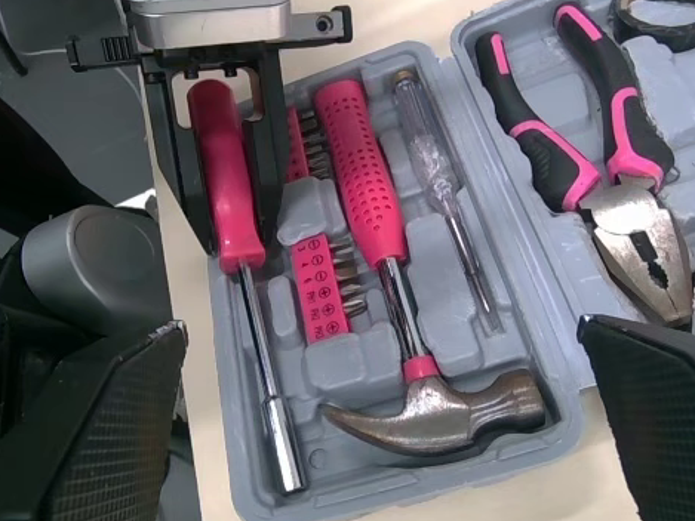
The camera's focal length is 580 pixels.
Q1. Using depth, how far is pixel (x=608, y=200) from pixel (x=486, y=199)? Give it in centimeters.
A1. 4.3cm

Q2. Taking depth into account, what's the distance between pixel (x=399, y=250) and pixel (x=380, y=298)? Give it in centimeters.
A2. 2.0cm

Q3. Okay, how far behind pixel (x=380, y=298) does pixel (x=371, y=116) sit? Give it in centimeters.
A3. 4.9cm

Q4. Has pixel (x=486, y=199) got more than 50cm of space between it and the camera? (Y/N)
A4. N

